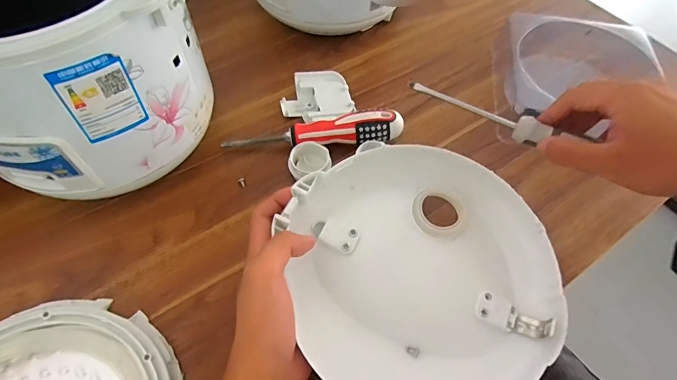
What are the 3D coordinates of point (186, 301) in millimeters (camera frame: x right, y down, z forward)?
(-127, 94, 327)

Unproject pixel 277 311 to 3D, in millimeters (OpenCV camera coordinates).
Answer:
(-39, 77, 248)

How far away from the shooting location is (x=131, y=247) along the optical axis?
34.8 centimetres

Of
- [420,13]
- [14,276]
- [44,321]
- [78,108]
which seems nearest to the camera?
[78,108]

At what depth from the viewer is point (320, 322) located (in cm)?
29.7

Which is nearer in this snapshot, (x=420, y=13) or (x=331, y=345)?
(x=331, y=345)

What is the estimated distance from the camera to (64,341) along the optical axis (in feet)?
0.97

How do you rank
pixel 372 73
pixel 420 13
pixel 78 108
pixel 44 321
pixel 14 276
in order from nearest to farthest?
pixel 78 108 < pixel 44 321 < pixel 14 276 < pixel 372 73 < pixel 420 13

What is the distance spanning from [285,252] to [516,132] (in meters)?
0.22

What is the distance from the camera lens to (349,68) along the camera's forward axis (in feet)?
1.60

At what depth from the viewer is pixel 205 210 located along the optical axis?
0.37m

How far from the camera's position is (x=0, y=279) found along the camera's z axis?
331 millimetres

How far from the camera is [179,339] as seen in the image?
31.1 cm

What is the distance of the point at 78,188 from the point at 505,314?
13.86 inches

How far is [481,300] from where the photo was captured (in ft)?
0.98

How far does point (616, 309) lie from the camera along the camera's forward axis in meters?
0.47

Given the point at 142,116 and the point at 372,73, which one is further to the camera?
the point at 372,73

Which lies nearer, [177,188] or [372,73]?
[177,188]

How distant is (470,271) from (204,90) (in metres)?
0.29

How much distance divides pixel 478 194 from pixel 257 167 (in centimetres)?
21.5

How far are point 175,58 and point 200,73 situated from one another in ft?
0.17

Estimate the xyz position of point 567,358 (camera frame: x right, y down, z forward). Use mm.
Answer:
(276, 203, 471)

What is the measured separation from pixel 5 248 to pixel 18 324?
0.10 metres
